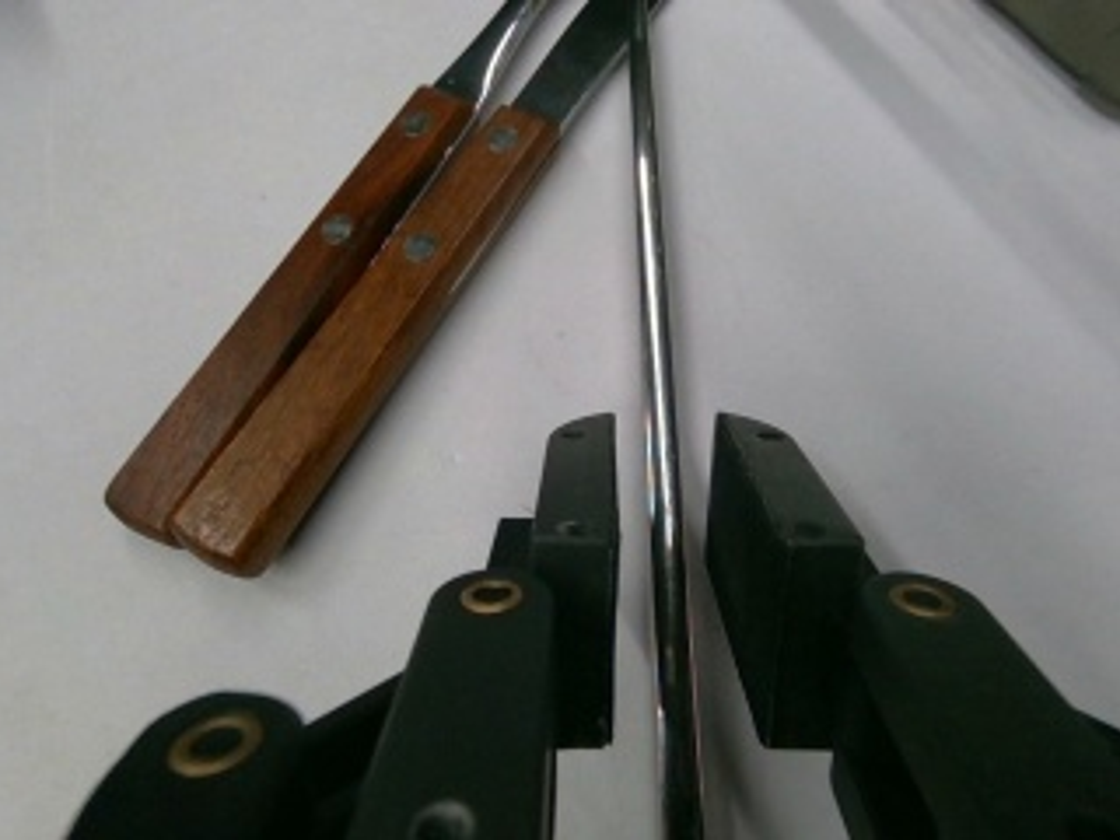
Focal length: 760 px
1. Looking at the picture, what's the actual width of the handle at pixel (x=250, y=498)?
1.5 centimetres.
